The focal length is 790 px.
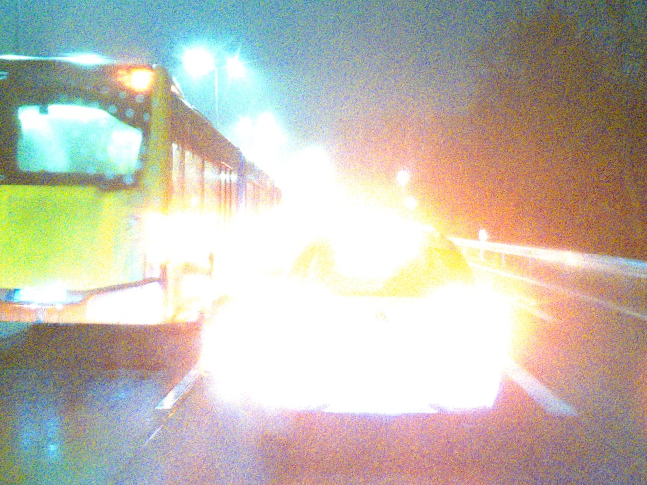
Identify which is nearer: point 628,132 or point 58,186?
point 58,186

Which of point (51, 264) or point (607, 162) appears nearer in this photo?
point (51, 264)

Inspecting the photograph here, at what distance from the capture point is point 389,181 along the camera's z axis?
5087 millimetres

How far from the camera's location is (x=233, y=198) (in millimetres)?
13748

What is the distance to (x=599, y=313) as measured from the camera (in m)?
13.6

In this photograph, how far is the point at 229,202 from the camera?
12939mm

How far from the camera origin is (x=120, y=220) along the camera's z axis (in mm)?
8140

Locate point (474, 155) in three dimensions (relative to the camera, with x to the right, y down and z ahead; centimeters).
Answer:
(1081, -592, 5608)

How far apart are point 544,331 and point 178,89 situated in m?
6.13

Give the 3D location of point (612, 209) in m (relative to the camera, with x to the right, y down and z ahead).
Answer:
(9.73, -1.06, 26.21)

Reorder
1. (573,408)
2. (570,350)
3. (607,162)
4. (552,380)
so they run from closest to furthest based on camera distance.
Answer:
(573,408), (552,380), (570,350), (607,162)

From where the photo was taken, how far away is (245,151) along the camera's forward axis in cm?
1618

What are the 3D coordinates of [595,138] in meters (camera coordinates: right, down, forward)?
(9.64, -3.50, 27.54)

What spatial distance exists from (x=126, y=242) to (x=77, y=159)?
937mm

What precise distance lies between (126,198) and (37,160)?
964 mm

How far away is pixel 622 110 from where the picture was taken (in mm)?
27324

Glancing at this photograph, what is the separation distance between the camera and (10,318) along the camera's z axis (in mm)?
8133

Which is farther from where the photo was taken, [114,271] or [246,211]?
[246,211]

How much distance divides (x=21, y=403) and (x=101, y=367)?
1617 mm

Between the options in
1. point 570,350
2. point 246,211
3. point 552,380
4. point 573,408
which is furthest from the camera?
point 246,211

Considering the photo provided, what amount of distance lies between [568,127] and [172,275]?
998 inches

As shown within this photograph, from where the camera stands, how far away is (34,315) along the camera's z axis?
815 cm

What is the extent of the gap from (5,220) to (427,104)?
4.99 meters
